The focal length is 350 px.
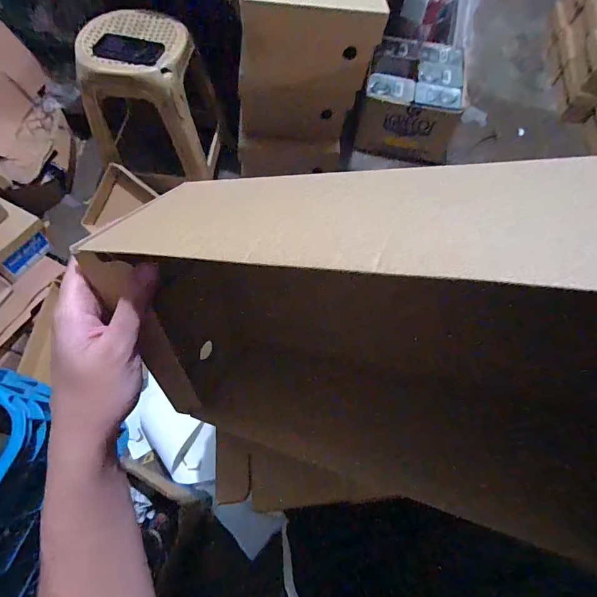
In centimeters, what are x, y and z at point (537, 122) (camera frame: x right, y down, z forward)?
(90.1, -66.1, 132.7)

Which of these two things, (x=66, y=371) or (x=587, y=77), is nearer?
(x=66, y=371)

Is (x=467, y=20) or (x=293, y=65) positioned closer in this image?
(x=293, y=65)

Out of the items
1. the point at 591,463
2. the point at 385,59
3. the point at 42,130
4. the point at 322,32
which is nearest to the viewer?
the point at 591,463

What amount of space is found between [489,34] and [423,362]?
192.1cm

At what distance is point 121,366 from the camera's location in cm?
24.9

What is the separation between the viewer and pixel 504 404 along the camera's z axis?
27.6 cm

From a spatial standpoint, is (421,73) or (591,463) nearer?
(591,463)

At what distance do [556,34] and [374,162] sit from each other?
36.32 inches

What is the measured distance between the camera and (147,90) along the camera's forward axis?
841 millimetres

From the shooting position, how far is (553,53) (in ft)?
4.629

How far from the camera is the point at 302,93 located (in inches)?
25.68

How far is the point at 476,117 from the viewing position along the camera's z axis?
1425mm

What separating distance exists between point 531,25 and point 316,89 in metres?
1.546

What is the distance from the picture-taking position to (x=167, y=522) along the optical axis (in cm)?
72.9

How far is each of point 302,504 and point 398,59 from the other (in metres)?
1.407

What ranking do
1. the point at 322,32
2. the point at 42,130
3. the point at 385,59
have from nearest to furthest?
the point at 322,32, the point at 42,130, the point at 385,59

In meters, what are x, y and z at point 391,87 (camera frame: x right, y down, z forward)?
(0.303, -0.691, 1.154)

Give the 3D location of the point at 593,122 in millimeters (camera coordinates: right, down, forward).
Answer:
(1055, -629, 1262)

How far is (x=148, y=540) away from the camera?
691mm

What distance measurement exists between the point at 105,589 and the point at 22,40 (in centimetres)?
143.6

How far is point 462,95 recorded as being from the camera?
114.6cm

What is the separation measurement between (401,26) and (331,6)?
0.837m
